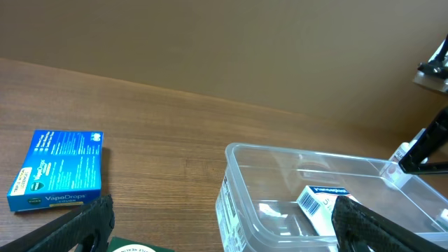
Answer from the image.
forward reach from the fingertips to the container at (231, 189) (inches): 4.4
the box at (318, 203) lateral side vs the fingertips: right
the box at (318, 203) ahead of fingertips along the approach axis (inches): 6.6
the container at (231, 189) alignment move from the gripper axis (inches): right 0.3, down 3.5
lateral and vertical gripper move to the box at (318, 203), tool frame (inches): right 5.3, down 6.5
